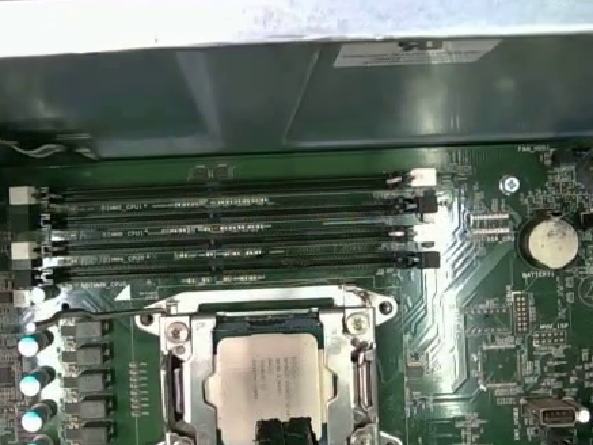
Q1. What distance is there between the point at (514, 444) and the point at (478, 398)?
(1) 51 millimetres
(2) 12 millimetres
(3) 5 millimetres
(4) 24 millimetres
A1. (4)

Q2. Estimate depth: the point at (27, 23).
(1) 35 millimetres
(2) 62 millimetres
(3) 111 millimetres
(4) 19 millimetres
A2. (2)

Q3. Depth ordering question: the point at (287, 27) in front of the point at (533, 196) relative to the camera?
(1) Yes
(2) No
A3. (1)

Q4. distance from camera to the point at (103, 126)?
(1) 164 millimetres
(2) 114 millimetres
A4. (1)

Q5. what depth is the point at (436, 34) at
(1) 14 millimetres
(2) 67 millimetres
(3) 145 millimetres
(4) 31 millimetres
A5. (2)

Q6. From the camera, how far is the point at (478, 398)?
(1) 472 millimetres
(2) 103 millimetres
(3) 221 millimetres
A6. (3)

Q7. Straight-line distance, the point at (436, 34) to the point at (27, 23)?
(1) 28 millimetres
(2) 49 millimetres
A7. (2)

